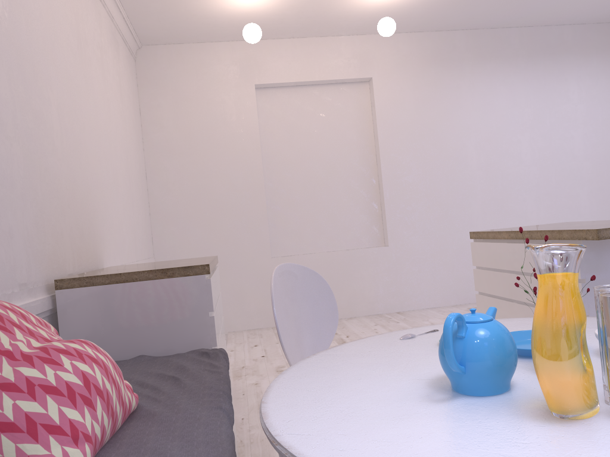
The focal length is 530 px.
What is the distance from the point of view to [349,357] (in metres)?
1.29

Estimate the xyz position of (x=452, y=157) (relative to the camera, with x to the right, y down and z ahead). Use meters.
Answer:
(1.57, -0.76, 5.63)

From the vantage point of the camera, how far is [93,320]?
227cm

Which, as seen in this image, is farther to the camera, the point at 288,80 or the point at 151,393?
the point at 288,80

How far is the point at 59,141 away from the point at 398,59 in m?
3.92

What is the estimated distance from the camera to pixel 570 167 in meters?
5.81

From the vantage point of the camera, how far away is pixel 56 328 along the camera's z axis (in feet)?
7.68

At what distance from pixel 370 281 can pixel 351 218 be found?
0.70 meters

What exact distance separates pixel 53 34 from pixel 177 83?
2615mm

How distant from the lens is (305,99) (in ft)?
18.3

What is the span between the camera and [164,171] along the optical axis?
5.25 metres

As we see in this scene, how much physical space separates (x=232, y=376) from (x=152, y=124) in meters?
2.81

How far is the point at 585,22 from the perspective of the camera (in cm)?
581

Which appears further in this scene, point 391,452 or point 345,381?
point 345,381

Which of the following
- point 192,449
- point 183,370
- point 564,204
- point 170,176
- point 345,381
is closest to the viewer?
point 345,381

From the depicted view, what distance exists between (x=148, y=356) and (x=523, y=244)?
73.6 inches

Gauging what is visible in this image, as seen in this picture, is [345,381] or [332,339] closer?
[345,381]

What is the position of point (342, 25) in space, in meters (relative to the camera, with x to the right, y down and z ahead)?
(0.37, -2.01, 5.22)

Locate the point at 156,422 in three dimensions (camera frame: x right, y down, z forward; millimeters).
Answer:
(-390, 513, 1392)

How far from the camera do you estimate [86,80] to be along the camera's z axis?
3266mm

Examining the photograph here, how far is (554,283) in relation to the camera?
787 millimetres

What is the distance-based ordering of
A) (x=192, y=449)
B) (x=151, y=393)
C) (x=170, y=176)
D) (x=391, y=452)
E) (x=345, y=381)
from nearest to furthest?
1. (x=391, y=452)
2. (x=345, y=381)
3. (x=192, y=449)
4. (x=151, y=393)
5. (x=170, y=176)

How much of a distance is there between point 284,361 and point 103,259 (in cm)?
148
